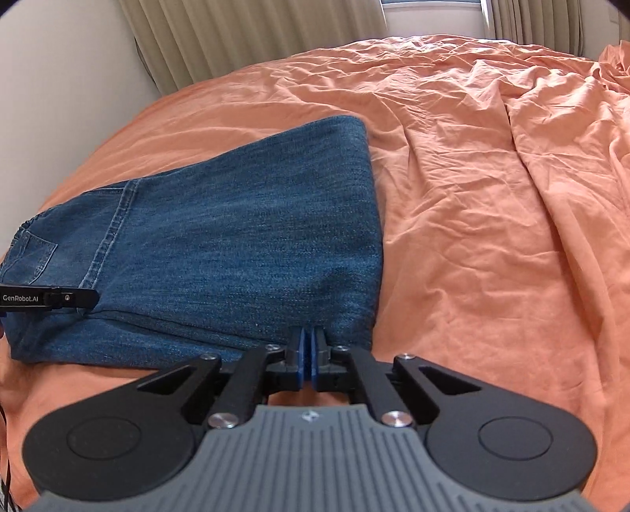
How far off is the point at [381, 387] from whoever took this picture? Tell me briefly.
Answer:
7.0 centimeters from the camera.
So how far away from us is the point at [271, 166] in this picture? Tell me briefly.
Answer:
It's roughly 24.1 centimeters from the lens.
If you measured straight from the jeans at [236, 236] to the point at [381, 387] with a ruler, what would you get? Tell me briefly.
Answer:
My estimate is 15.1 centimeters.
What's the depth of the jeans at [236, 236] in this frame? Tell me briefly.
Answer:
About 19.4 centimeters from the camera.
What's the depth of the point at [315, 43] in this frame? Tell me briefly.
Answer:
Close to 111.9 centimeters.
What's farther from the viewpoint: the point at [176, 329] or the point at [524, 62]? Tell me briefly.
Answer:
Farther: the point at [524, 62]
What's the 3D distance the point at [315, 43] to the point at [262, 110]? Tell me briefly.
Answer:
They're about 113.3 centimeters apart.
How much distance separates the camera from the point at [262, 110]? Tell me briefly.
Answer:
Somewhere near 37.1 centimeters.
